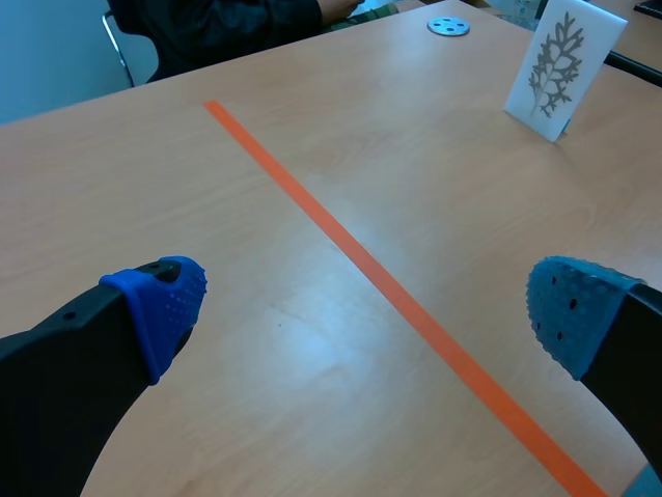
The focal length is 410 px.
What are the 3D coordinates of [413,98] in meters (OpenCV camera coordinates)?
(0.111, -0.203, 0.553)

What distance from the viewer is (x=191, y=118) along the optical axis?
0.514 meters

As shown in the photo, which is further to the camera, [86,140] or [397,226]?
[86,140]

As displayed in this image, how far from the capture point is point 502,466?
26.9 centimetres

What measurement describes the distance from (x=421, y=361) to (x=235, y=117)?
37.4 centimetres

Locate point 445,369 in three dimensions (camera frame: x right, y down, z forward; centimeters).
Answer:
(8.8, 9.4, 31.2)

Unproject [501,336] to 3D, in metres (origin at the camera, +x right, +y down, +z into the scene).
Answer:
(0.140, 0.072, 0.331)

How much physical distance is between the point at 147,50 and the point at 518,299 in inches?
41.63

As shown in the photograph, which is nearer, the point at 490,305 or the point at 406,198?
the point at 490,305

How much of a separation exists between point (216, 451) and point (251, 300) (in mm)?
121

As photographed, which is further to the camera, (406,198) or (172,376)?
(406,198)

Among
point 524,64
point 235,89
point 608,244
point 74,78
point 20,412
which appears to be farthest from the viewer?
point 74,78

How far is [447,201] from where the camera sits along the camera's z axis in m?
0.429

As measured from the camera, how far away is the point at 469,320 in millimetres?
341

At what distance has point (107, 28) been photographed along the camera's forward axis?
95.0 cm

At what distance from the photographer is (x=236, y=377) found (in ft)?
1.005

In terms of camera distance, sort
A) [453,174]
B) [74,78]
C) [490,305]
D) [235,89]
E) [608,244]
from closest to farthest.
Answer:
1. [490,305]
2. [608,244]
3. [453,174]
4. [235,89]
5. [74,78]

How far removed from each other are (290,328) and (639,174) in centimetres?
44.2

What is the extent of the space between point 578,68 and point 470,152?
0.474 feet

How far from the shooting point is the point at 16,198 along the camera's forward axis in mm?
422

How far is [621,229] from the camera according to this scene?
0.412m

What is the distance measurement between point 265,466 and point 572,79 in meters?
0.504

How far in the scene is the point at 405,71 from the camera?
59.5cm
